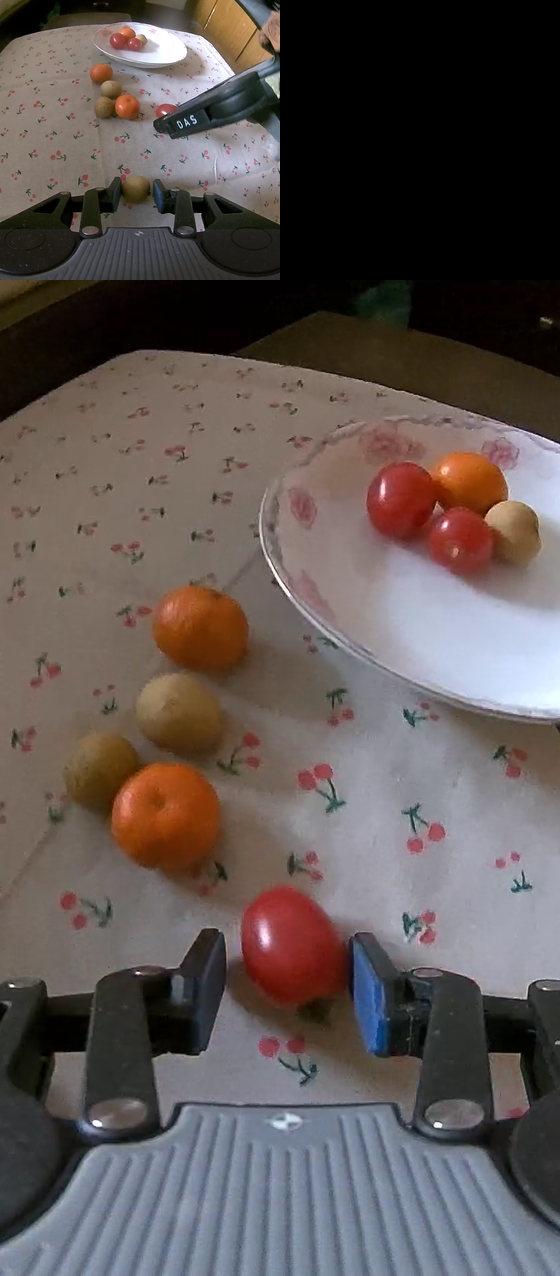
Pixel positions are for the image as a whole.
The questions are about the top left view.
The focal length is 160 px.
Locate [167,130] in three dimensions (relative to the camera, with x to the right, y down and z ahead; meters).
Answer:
(0.024, -0.008, 0.142)

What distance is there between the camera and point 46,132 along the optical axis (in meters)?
0.181

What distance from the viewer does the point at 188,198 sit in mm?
91

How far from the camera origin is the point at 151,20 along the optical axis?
1032 mm

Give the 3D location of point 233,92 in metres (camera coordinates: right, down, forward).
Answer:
(0.051, -0.026, 0.074)

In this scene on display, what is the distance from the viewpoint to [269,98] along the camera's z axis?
6.2 centimetres

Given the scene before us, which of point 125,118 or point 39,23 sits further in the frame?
point 39,23

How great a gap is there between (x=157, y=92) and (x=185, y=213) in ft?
0.692

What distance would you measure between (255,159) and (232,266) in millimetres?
257

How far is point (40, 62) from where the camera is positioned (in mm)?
241

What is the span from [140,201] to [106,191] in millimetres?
44

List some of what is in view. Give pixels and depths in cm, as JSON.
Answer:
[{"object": "cherry-print cloth", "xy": [31, 129], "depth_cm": 17.7}, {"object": "brown fruit", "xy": [135, 189], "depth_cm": 14.2}]

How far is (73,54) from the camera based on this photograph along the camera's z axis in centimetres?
26.7

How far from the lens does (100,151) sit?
0.609 feet

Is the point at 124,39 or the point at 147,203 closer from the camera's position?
the point at 147,203

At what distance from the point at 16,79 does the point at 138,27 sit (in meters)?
0.289

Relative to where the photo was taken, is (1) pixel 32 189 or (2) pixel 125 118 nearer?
(1) pixel 32 189

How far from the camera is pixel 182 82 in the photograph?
27.6 centimetres
